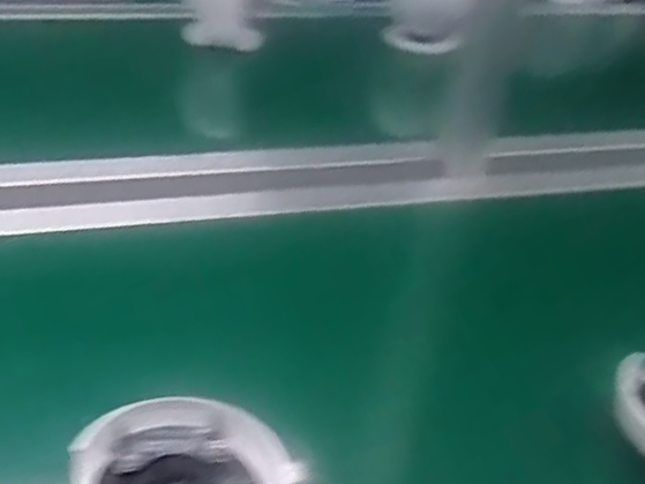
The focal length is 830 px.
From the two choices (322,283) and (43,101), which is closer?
(322,283)

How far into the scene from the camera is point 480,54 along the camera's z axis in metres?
0.839

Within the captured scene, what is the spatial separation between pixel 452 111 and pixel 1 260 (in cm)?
59.6

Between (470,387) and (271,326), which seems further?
(271,326)

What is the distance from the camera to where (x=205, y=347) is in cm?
109.8

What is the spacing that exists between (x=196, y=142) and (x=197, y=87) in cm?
7.6

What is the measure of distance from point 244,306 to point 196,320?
7.3 cm

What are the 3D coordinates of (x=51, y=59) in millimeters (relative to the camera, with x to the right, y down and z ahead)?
(-382, -252, 1177)

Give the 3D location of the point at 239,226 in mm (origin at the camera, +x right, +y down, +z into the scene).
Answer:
(-105, -17, 1033)

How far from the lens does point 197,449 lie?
0.480m

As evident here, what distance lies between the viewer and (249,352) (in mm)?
1081

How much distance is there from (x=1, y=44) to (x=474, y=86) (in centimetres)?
69.5

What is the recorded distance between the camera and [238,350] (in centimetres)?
108.7

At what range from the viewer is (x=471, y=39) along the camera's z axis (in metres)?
0.855

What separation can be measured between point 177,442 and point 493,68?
52.4 cm

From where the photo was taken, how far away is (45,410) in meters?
1.100

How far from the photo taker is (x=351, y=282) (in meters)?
0.976

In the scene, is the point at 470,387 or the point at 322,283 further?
the point at 322,283

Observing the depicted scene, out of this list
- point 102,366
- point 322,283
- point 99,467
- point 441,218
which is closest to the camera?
point 99,467

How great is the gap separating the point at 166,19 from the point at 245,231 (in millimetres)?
304

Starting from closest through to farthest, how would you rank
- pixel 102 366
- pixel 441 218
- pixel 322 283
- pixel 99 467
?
pixel 99 467
pixel 441 218
pixel 322 283
pixel 102 366

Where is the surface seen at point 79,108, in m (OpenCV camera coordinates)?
(-0.353, -0.190, 1.202)

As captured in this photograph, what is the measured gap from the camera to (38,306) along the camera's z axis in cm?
107.7
